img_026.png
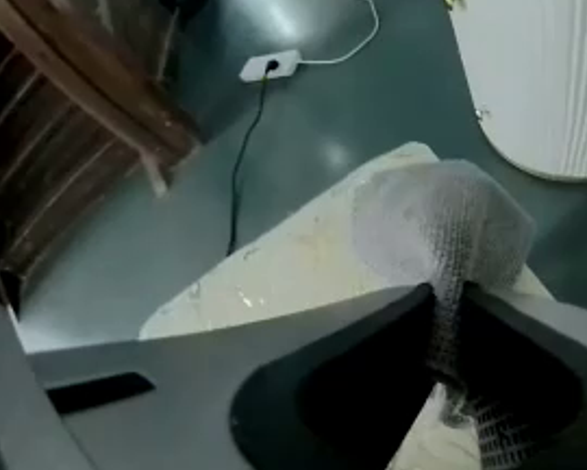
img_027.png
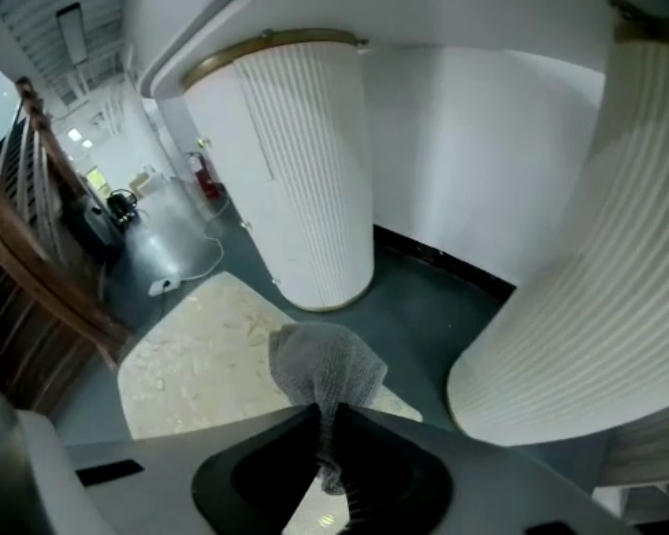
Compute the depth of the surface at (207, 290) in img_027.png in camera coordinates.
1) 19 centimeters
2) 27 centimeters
2
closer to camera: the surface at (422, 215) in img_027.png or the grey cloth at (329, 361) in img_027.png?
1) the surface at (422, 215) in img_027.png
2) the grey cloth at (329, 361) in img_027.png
2
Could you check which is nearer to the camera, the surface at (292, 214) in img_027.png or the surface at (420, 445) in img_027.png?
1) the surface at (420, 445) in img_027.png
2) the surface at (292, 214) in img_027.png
1
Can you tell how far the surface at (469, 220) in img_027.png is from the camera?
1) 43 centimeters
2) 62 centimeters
2
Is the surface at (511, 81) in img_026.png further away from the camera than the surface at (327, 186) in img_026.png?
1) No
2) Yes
1
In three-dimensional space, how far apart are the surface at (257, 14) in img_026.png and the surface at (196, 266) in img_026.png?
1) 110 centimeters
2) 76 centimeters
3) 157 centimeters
1
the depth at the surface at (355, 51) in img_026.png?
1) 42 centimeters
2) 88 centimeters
2
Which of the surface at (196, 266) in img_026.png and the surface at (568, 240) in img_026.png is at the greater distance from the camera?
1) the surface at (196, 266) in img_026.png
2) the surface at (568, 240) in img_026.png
1
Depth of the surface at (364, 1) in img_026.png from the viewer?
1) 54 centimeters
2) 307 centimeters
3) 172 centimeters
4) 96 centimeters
4
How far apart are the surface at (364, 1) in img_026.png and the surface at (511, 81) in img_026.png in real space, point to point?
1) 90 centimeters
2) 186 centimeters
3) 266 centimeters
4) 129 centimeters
1
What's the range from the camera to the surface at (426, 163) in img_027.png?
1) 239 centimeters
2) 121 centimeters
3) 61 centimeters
3
